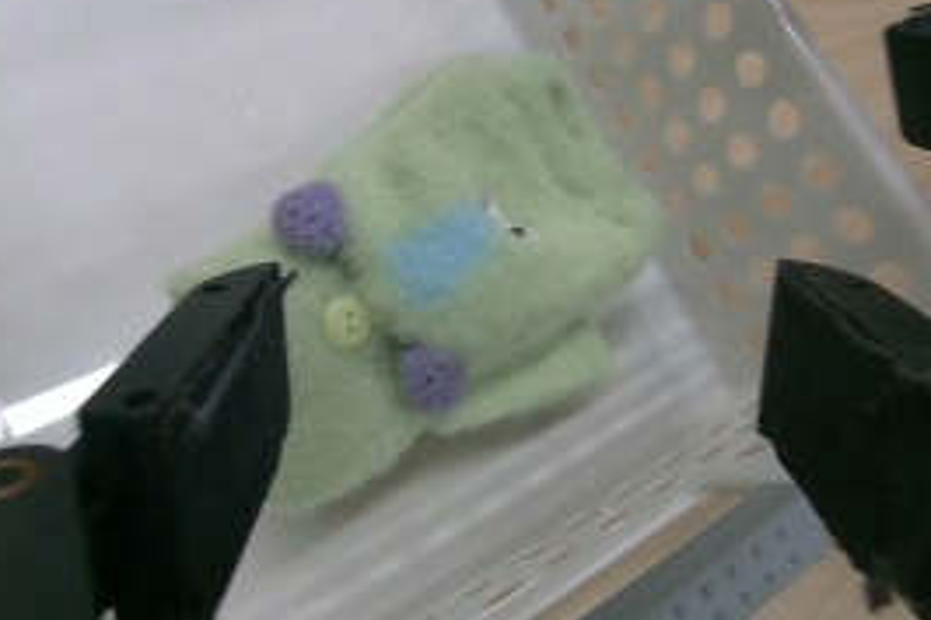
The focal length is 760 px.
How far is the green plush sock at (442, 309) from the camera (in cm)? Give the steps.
True size ≈ 7.3 cm
Edge pixels: (359, 137), (495, 418)
Size in the image = √((495 - 359)² + (418 - 137)²) = 312 px
Distance = focal length · true size / size in the image = 760 · 7.3 / 312 = 17.8 cm
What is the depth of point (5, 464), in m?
0.069
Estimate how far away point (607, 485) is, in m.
0.210
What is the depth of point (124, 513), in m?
0.067
